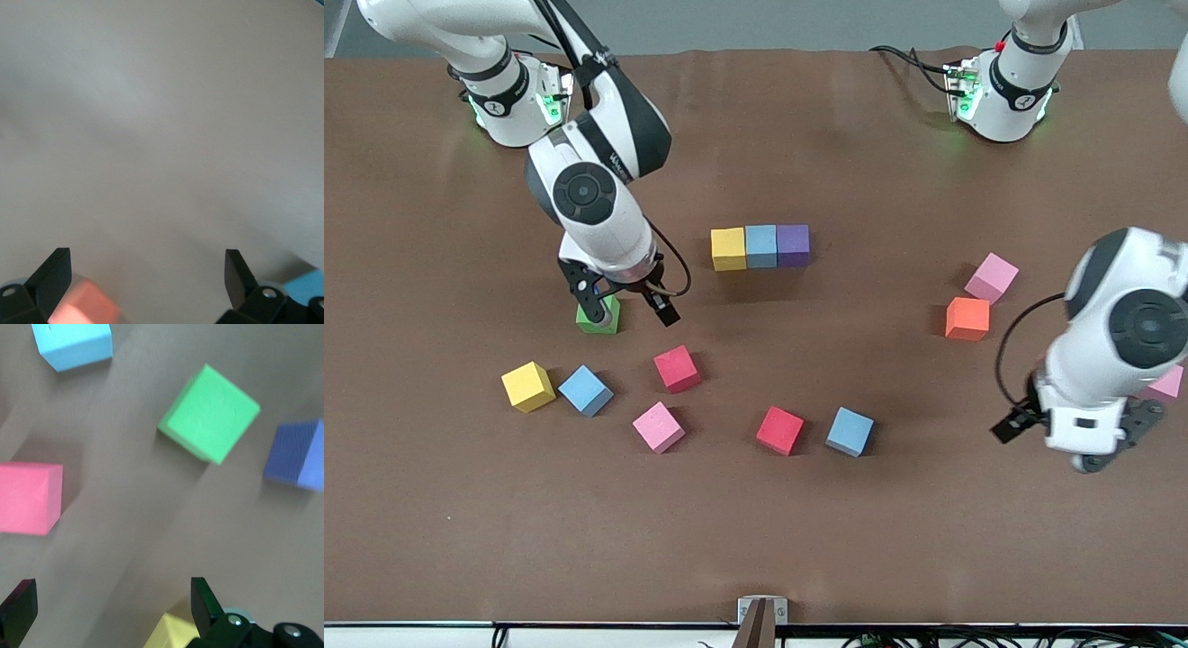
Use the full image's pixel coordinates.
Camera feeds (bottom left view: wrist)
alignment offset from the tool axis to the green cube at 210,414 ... 8.0 cm right and 11.5 cm up.
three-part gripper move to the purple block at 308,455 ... 17.5 cm right, 7.9 cm up and 8.3 cm forward.
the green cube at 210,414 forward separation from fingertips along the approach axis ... 7.5 cm.
